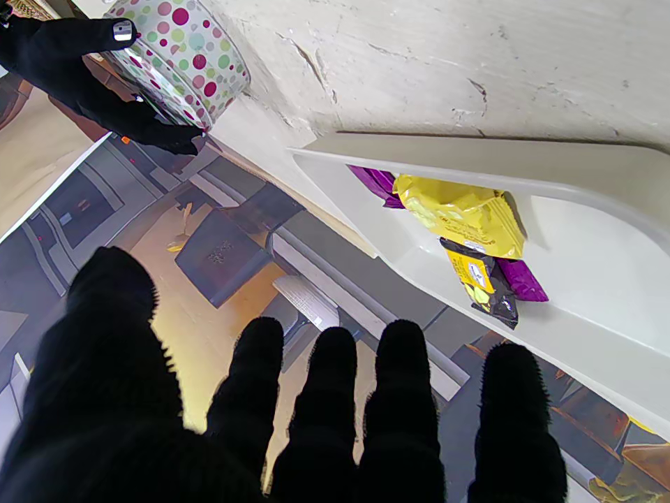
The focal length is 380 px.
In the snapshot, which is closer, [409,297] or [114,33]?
[114,33]

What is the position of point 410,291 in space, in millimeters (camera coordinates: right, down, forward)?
(110, 60, 577)

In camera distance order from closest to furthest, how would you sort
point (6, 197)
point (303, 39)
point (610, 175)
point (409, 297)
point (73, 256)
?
point (610, 175), point (303, 39), point (409, 297), point (73, 256), point (6, 197)

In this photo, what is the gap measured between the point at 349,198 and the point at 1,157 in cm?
308.7

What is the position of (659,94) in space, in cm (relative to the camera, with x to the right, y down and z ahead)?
(10.4, -5.0, 13.2)

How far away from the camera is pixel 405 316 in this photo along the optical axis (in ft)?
1.84

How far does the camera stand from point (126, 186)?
2.985 feet

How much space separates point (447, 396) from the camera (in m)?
0.49

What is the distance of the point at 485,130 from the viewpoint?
205 millimetres

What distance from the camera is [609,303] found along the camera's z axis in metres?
0.26

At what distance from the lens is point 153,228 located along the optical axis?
0.81 m

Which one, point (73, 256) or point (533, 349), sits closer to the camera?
point (533, 349)

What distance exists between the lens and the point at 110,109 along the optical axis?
34.5 centimetres

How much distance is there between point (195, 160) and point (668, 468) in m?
0.92

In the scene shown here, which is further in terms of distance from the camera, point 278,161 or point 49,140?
point 49,140

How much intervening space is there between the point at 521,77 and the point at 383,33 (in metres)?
0.07

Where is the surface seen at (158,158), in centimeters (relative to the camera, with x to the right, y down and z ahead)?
(-44.2, -23.2, 91.9)

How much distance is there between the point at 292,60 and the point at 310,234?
39.6 centimetres

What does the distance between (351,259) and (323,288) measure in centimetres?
6.6

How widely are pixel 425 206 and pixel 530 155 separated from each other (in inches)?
3.57

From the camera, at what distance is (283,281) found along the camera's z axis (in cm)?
64.2

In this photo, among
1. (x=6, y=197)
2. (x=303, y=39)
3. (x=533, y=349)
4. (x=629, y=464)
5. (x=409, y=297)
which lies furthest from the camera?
(x=6, y=197)

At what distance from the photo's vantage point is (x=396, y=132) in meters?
0.27
